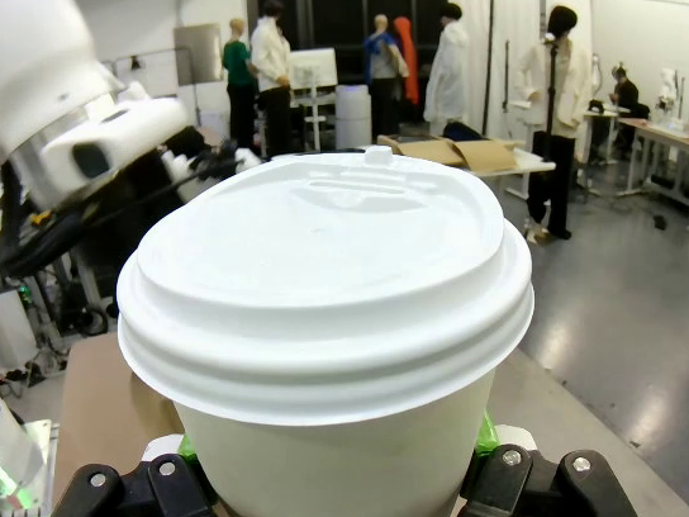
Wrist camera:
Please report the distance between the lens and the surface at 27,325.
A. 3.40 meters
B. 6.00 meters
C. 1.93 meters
C

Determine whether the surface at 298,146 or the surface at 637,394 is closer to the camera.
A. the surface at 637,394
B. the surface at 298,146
A

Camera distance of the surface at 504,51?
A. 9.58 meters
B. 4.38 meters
B

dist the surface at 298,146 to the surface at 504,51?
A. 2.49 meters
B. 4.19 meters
A

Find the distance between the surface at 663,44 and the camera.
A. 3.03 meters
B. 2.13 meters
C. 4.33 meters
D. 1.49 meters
C

